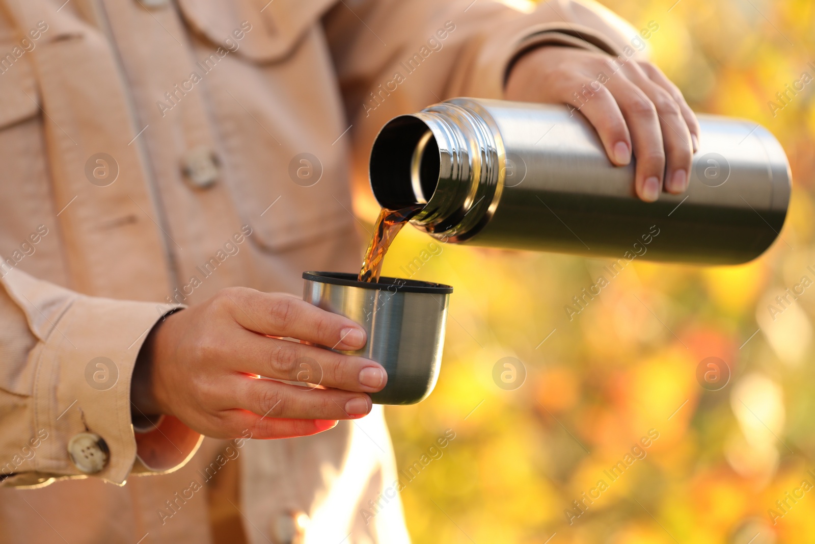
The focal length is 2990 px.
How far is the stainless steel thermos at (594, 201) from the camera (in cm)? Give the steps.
Edge pixels: (369, 164), (790, 196)
Real size parallel to the image plane ~ 18.9 cm
Size in pixels = sqrt((790 - 369)**2 + (196 - 164)**2) = 422 px
Depth = focal length * real size / size in pixels = 2990 * 18.9 / 422 = 133.9 cm
